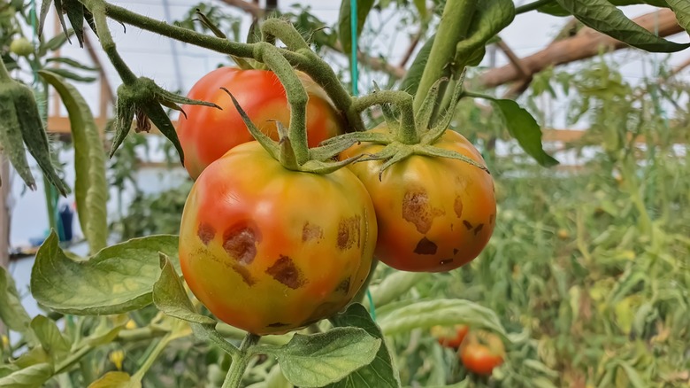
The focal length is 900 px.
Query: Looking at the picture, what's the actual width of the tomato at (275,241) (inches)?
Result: The tomato at (275,241): about 2.6 inches.
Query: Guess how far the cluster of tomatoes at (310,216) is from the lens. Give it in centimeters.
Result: Maybe 30.4 centimeters.
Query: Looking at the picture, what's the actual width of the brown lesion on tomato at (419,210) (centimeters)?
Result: It's about 1.6 centimeters across.
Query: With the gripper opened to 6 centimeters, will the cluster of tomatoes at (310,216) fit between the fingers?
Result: No
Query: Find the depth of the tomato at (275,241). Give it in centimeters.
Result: I'd say 30.2 centimeters.
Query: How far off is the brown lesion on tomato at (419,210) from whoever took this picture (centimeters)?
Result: Around 33.9 centimeters.
